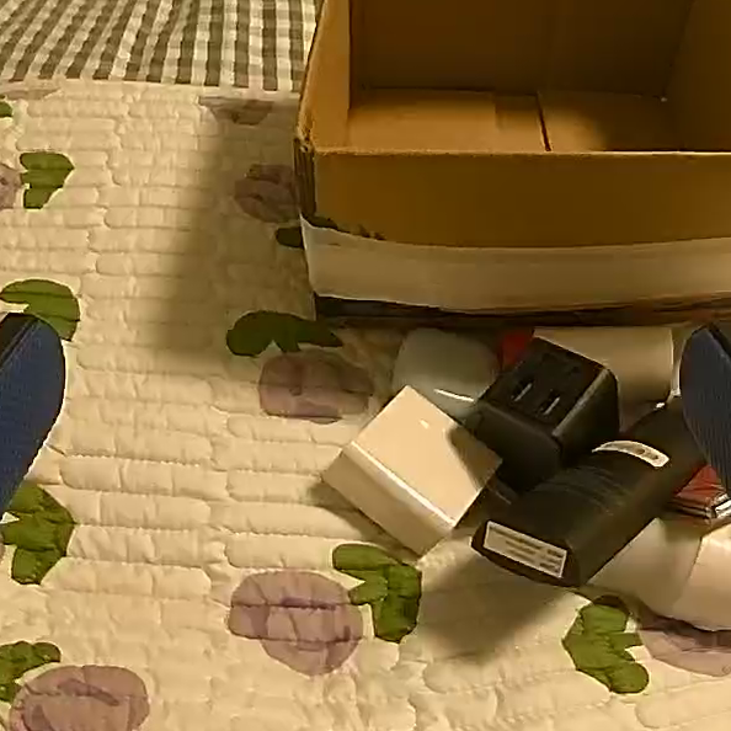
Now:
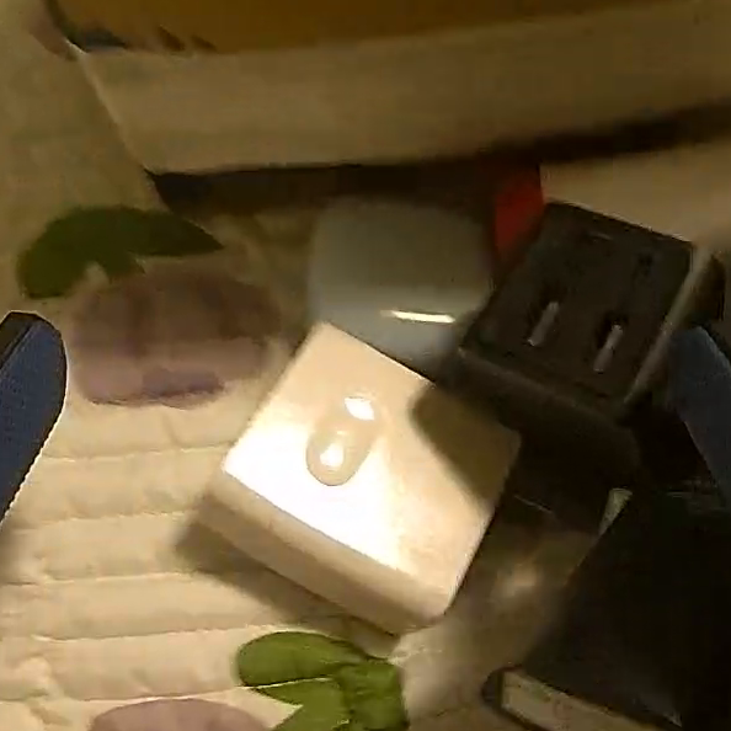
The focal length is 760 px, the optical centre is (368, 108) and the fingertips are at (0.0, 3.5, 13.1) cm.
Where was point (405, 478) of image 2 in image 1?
[439, 465]
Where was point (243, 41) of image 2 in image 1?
[398, 238]
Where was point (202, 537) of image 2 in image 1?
[323, 489]
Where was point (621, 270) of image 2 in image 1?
[563, 371]
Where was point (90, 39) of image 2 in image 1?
[321, 223]
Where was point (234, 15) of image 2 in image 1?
[400, 226]
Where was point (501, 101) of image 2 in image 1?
[524, 288]
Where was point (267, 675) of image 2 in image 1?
[348, 564]
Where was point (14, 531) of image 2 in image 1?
[212, 472]
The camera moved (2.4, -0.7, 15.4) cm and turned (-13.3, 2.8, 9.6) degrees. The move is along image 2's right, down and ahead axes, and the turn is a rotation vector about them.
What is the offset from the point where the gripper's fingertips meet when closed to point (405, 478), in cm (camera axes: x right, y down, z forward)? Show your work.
Match in image 1: (439, 465)
Lens distortion: significant, but it mostly cancels in the depth
With the camera's turn undone = (439, 465) rotated by (13.3, -2.8, -9.6) degrees = (438, 255)
Disparity in y = 255 - 478 = -223 px
Pixels from centre = 255 - 108 = 147 px
Depth = (focal length · move down - pixels from centre · move ahead) / disparity = (760 · (-0.7) - 147 · 15.4) / (-223) = (-532 - 2263.8) / (-223) = -2795.8 / (-223) = 12.5 cm
Right of the camera ≈ 0.7 cm
Down from the camera ≈ 6.6 cm
From the fingertips = (right, down, depth) - fingertips = (0.7, 6.6, 12.5) - (0.0, 3.5, 13.1) = (0.7, 3.1, -0.6) cm
Between the fingers? no
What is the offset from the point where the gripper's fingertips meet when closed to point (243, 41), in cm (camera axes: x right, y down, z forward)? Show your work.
Match in image 1: (398, 238)
Lens distortion: small
With the camera's turn undone = (398, 238) rotated by (13.3, -2.8, -9.6) degrees = (367, 57)
Disparity in x = 367 - 243 = 124 px
Pixels from centre = 367 - 368 = -1 px
Depth = (focal length · move right - pixels from centre · move ahead) / disparity = (760 · 2.4 - (-1) · 15.4) / 124 = (1824 - (-15.4)) / 124 = 1839.4 / 124 = 14.8 cm
Right of the camera = (x - centre x) · depth / focal length = (243 - 368) · 14.8 / 760 = -2.4 cm
Down from the camera = (y - centre y) · depth / focal length = (41 - 108) · 14.8 / 760 = -1.3 cm
From the fingertips = (right, down, depth) - fingertips = (-2.4, -1.3, 14.8) - (0.0, 3.5, 13.1) = (-2.4, -4.8, 1.7) cm
Between the fingers? no
